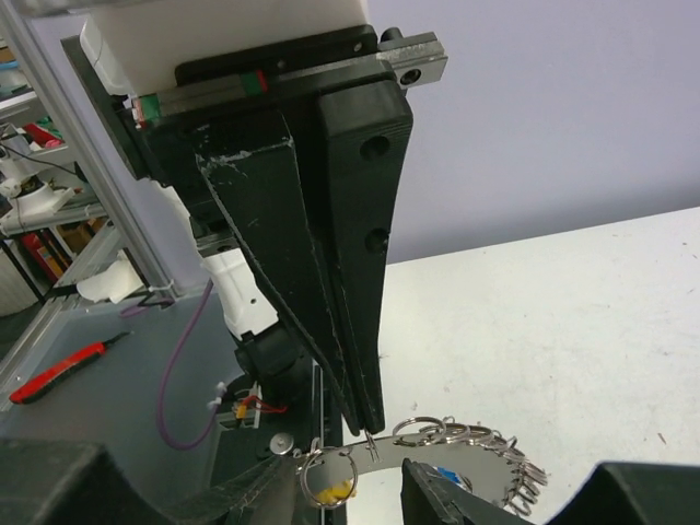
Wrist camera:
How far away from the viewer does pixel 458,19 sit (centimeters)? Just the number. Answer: 57.9
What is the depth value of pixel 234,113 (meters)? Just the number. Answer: 0.093
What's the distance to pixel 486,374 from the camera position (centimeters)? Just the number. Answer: 54.4
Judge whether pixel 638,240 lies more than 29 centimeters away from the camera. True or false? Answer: true
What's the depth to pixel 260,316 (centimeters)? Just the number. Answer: 48.5
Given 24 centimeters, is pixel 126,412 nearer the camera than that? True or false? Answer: false
